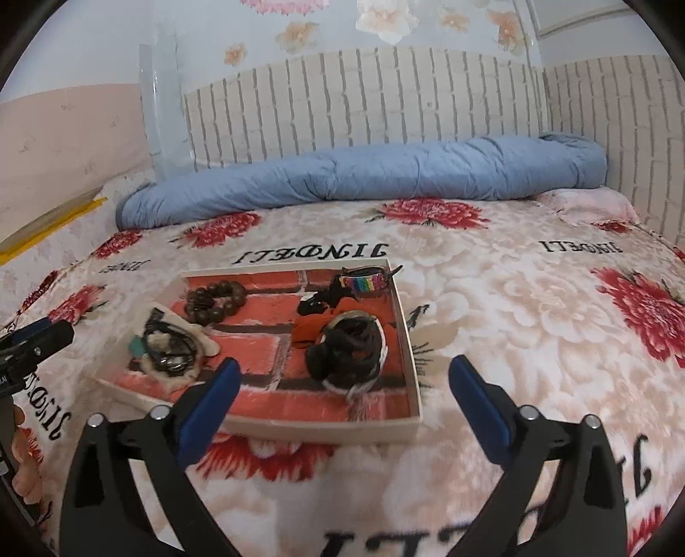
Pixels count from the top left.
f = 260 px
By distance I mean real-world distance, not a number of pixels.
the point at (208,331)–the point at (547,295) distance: 0.445 m
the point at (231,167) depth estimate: 0.910 m
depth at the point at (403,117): 0.978 m
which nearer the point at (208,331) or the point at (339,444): The point at (339,444)
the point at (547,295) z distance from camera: 0.278 m
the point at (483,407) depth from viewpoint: 0.074 m
